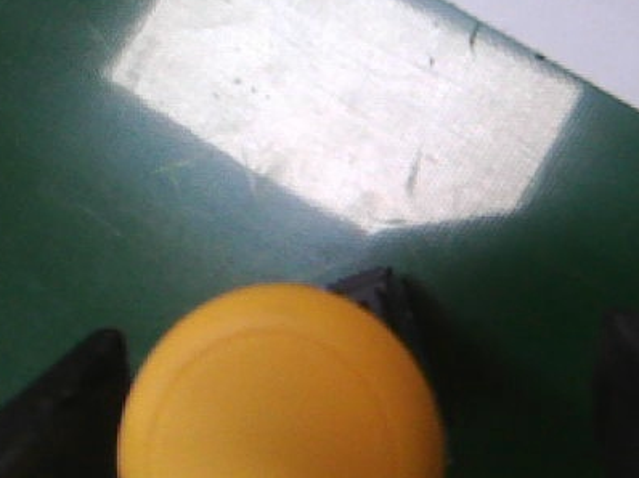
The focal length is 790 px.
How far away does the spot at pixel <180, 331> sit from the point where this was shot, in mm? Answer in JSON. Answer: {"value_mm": 89}
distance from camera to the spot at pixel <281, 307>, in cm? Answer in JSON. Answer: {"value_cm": 8.7}
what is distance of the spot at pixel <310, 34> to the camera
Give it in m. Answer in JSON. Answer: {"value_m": 0.170}
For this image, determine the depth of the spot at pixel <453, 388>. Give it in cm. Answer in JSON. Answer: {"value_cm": 16.2}
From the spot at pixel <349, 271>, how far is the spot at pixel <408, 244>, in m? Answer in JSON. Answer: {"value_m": 0.014}
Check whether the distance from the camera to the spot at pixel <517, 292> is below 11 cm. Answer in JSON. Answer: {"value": false}
